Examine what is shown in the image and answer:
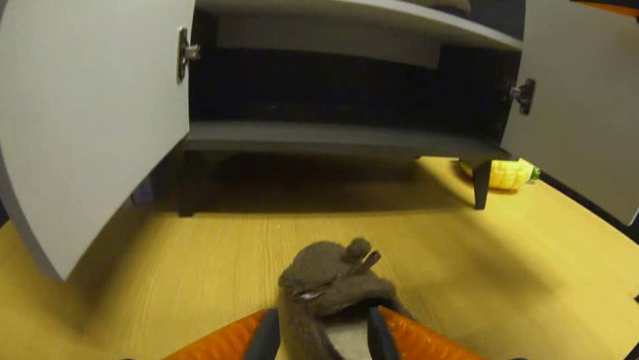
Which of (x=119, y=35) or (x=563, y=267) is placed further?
(x=563, y=267)

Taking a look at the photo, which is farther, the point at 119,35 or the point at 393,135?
the point at 393,135

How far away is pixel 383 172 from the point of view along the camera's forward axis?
0.55 meters

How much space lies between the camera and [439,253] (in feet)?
1.06

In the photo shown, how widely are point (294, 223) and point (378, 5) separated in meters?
0.33

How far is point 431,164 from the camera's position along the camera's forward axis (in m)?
0.62

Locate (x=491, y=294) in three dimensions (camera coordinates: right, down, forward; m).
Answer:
(0.189, 0.145, 0.252)

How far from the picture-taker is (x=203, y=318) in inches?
8.25

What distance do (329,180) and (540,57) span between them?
0.41 meters

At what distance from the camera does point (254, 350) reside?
95mm

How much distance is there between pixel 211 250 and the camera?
0.30m

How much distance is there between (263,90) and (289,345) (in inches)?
20.89

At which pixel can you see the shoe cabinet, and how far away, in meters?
[344, 66], 0.574 meters

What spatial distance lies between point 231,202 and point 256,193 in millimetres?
45

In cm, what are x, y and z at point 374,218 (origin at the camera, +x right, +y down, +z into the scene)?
(7.7, 6.2, 39.3)

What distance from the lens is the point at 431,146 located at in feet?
1.20

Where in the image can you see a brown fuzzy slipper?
(332, 317)

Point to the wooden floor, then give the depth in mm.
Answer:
[110,299], 201 mm

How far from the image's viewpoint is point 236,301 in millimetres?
235

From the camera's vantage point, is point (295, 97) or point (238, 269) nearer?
point (238, 269)
